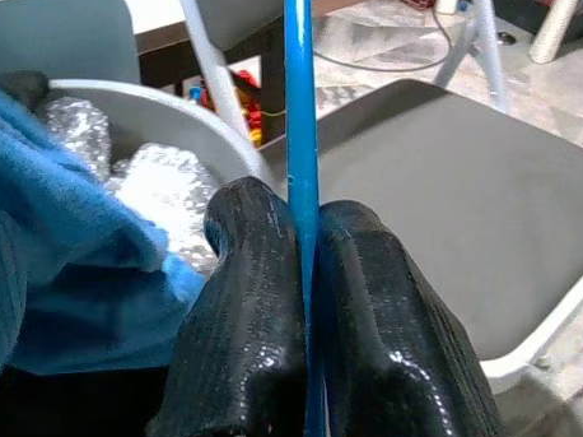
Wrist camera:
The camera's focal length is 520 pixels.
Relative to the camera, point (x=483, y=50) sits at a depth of 0.754 m.
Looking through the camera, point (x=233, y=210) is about 0.084 m away.
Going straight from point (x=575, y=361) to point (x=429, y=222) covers 0.562 m.
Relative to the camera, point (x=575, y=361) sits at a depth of 0.942 m.
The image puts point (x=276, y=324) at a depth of 0.062 m.
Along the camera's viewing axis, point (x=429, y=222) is 0.577 m out.
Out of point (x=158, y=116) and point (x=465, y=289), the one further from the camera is point (x=465, y=289).
